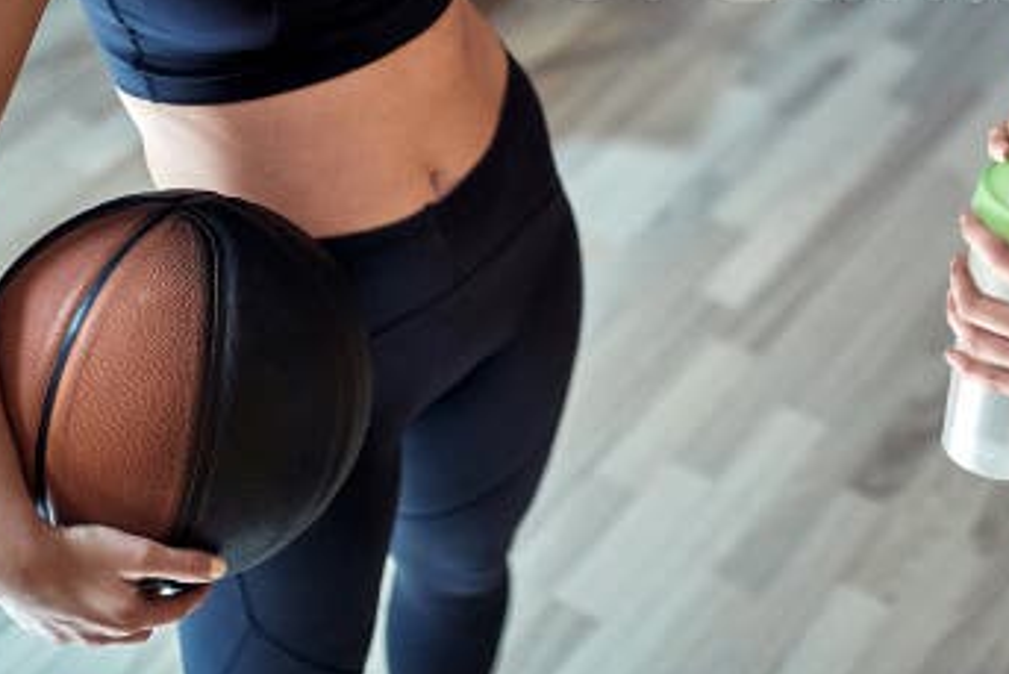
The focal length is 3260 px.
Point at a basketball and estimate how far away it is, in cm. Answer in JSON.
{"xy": [180, 372], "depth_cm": 189.9}
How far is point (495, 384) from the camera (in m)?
2.279
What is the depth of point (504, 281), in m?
2.222
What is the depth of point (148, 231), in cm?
193.0
